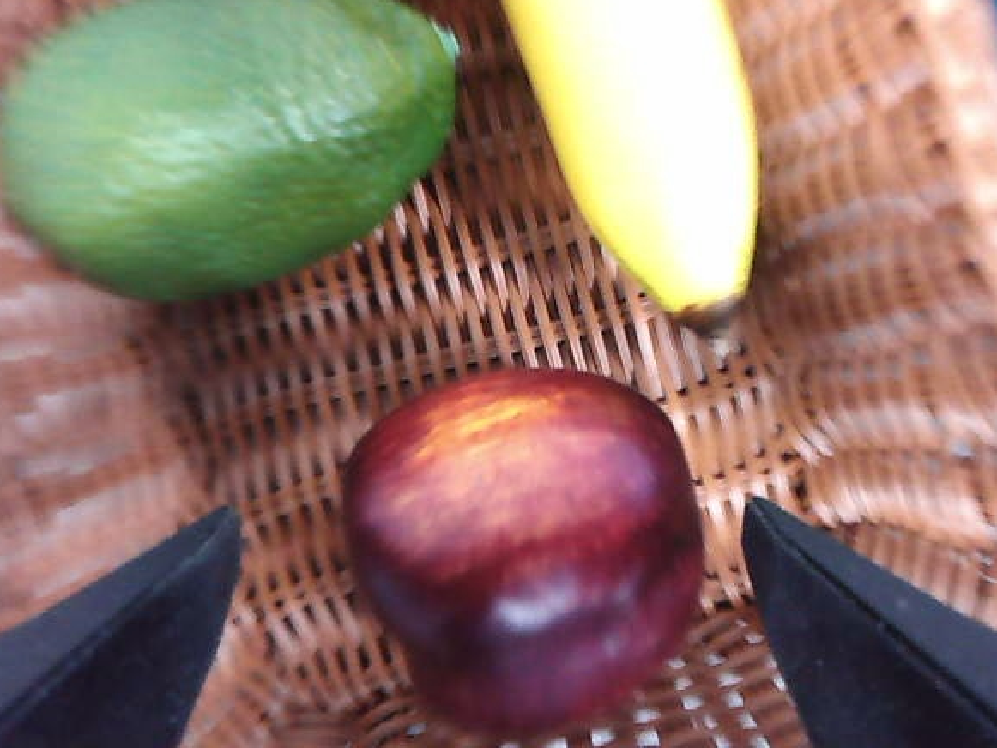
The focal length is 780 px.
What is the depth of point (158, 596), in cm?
9.7
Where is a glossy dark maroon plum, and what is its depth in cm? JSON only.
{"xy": [525, 548], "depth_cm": 12.4}
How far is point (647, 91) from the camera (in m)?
0.137
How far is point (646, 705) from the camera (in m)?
0.164
